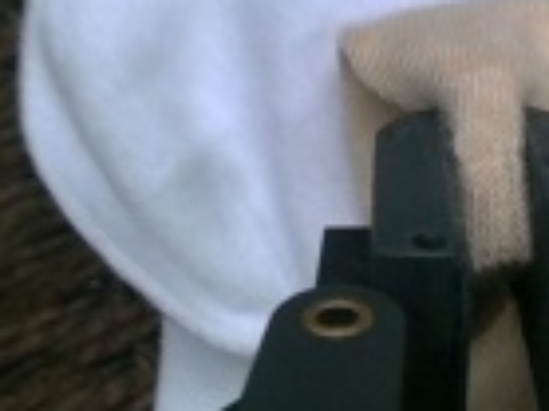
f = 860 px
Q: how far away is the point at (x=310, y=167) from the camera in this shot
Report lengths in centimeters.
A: 11.4cm.
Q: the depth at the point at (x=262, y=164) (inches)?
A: 4.9in.
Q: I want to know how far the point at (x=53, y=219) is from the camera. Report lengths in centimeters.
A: 15.3cm.
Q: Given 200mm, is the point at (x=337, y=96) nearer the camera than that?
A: Yes.
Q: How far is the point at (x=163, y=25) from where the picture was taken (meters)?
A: 0.128m.
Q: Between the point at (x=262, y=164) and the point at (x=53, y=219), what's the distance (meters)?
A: 0.046m.
